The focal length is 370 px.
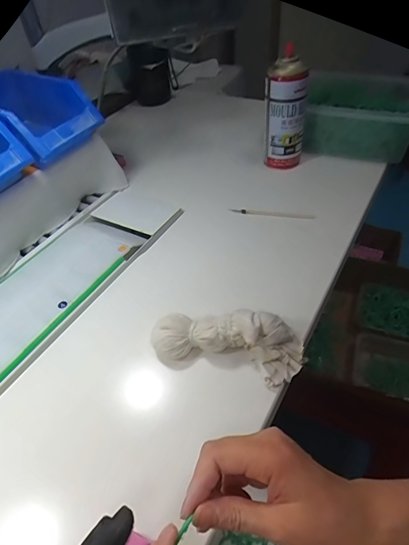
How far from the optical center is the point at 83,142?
560 millimetres

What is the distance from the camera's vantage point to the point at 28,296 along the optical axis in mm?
468

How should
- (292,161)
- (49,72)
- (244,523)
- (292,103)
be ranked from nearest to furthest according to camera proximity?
(244,523)
(292,103)
(292,161)
(49,72)

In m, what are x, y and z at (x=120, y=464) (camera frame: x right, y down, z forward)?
(-0.158, 0.363, 0.705)

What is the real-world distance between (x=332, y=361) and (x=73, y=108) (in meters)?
0.623

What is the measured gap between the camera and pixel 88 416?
27.77 inches

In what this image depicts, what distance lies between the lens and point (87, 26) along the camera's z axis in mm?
622

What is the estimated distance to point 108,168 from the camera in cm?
63.7

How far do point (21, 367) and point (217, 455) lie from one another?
27.4cm

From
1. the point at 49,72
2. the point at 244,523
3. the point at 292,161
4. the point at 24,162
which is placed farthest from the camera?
the point at 49,72

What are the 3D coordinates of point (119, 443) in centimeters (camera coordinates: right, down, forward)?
(-16.3, 32.9, 71.6)

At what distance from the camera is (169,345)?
1.276 ft

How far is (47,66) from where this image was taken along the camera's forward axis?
0.716 metres

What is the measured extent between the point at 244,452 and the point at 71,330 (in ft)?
1.785

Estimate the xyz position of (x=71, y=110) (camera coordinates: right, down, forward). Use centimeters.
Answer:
(-20.2, -24.6, 56.6)

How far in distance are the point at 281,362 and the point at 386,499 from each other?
0.488 ft

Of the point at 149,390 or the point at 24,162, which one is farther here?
the point at 149,390

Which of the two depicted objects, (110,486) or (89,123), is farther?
(110,486)

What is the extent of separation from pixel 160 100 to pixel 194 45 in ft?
1.326

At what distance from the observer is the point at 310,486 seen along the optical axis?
0.763 feet

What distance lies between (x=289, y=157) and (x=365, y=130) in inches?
5.19

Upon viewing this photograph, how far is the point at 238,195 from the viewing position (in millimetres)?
784

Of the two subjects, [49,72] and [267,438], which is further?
[49,72]
